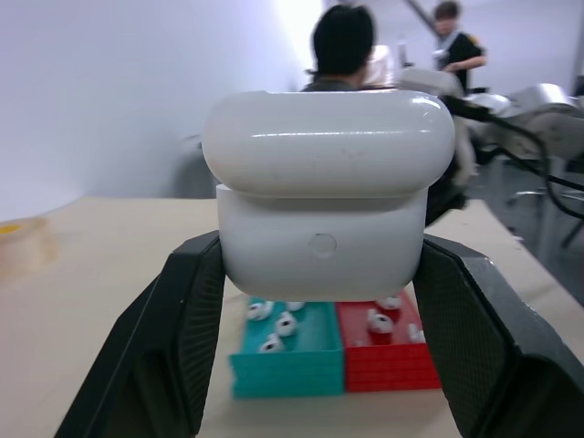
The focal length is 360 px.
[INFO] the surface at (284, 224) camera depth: 83 millimetres
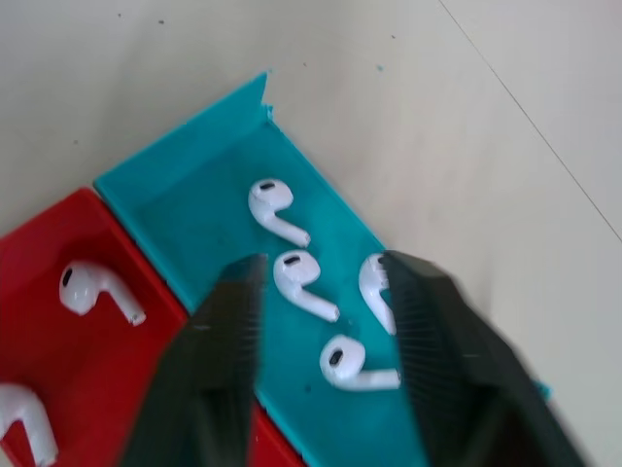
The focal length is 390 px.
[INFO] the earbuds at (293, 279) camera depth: 156 millimetres
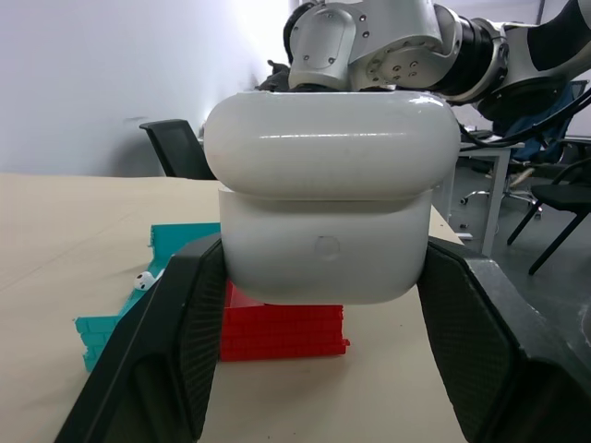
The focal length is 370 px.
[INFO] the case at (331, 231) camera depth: 80 millimetres
